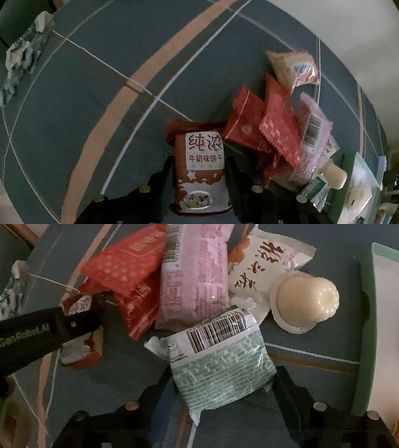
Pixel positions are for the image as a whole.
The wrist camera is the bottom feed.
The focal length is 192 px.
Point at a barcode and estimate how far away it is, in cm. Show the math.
Location: (217, 333)
Endpoints: (190, 342), (244, 320)
Size in pixels = √((244 - 190)² + (342 - 320)²) = 58 px
Actual size ≈ 3.2 cm
Distance from the camera = focal length · actual size / size in pixels = 192 · 3.2 / 58 = 10.6 cm
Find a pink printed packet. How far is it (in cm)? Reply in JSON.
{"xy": [196, 267], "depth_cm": 12.2}
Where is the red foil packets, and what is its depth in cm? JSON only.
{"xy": [121, 263], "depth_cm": 12.5}
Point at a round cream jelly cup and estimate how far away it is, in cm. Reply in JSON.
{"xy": [306, 301], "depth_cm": 10.7}
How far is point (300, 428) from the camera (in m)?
0.064
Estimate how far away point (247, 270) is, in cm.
14.5
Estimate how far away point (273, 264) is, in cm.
14.1
